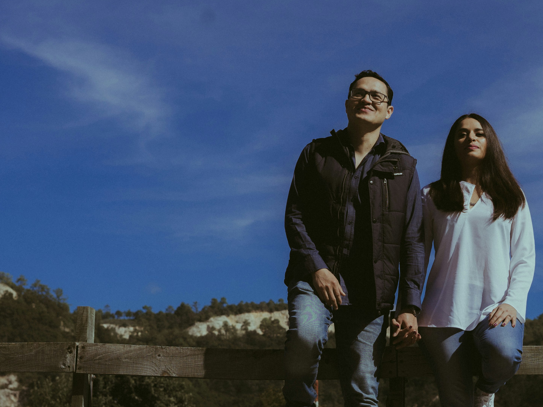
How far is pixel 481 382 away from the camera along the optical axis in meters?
3.80

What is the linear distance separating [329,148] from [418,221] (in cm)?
60

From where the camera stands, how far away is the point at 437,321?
150 inches

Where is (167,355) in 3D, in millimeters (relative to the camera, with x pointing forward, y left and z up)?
(4505, 548, -819)

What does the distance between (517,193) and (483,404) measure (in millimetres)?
1049

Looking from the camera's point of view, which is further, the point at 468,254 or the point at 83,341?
the point at 83,341

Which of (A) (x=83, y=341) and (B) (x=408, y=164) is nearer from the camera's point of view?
(B) (x=408, y=164)

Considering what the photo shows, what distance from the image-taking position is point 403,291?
12.7ft

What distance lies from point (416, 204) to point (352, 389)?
3.09ft

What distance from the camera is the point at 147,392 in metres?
40.9

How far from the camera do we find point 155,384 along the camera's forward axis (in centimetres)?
4143

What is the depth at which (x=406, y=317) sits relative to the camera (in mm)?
3782

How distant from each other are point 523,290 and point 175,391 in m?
43.2

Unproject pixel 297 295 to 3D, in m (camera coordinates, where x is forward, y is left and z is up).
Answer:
(3.85, -0.13, -0.44)

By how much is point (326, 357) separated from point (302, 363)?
1.36ft

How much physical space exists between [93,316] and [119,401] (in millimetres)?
36969

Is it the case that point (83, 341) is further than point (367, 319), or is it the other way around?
point (83, 341)

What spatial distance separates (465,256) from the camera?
387 cm

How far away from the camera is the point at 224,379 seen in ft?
14.1

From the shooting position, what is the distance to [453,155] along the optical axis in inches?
165

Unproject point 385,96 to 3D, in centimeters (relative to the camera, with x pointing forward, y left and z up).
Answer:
(423, -61, 57)
